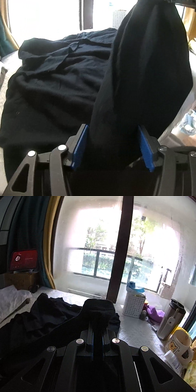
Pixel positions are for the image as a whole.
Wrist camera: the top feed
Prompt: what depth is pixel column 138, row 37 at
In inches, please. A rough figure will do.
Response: Approximately 4 in.

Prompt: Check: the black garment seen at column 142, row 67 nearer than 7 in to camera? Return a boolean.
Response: True

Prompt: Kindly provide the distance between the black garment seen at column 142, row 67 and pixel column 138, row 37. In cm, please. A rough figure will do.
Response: Approximately 3 cm.

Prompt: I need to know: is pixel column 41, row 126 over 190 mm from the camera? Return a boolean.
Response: False

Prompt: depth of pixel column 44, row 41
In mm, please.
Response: Approximately 292 mm.

